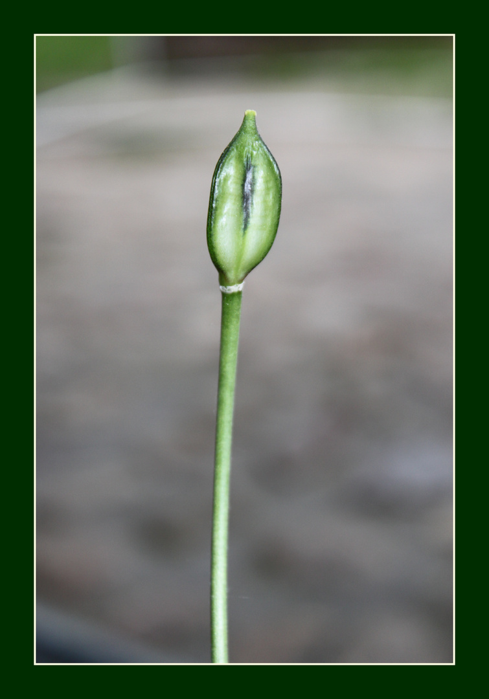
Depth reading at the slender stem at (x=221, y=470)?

roughly 0.219 meters

